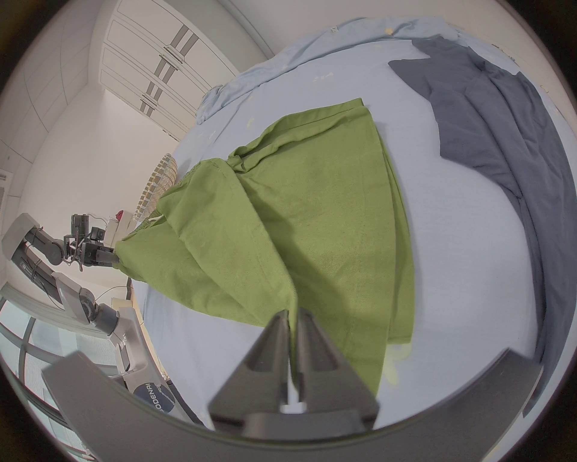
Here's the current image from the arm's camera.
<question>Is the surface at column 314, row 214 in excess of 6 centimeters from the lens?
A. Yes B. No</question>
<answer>A.</answer>
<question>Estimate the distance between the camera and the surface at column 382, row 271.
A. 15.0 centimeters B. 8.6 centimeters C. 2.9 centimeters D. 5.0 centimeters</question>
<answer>B.</answer>
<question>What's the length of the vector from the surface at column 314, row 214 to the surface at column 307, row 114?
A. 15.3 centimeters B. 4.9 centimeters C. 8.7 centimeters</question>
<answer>A.</answer>
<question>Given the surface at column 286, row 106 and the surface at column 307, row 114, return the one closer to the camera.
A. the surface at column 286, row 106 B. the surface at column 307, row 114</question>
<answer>B.</answer>
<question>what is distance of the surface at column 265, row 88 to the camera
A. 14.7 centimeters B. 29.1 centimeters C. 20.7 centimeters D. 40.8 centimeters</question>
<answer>D.</answer>
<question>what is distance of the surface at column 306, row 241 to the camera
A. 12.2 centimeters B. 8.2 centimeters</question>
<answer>A.</answer>
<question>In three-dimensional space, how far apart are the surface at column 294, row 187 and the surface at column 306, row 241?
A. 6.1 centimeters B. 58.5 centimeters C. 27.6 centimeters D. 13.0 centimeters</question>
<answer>A.</answer>
